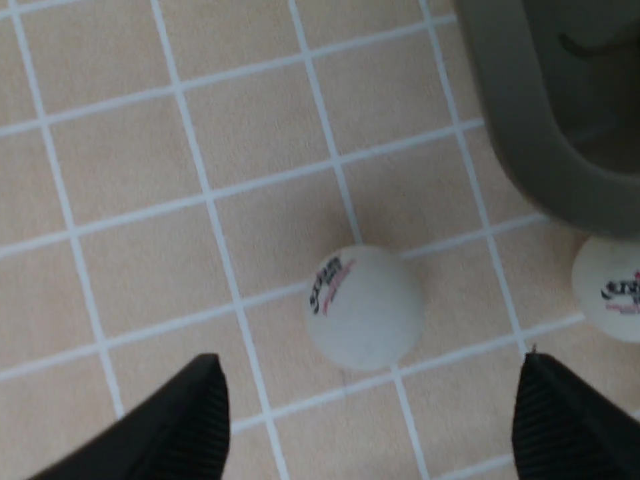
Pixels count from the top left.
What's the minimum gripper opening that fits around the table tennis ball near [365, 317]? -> 3.8 cm
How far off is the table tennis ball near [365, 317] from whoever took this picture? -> 18.1 cm
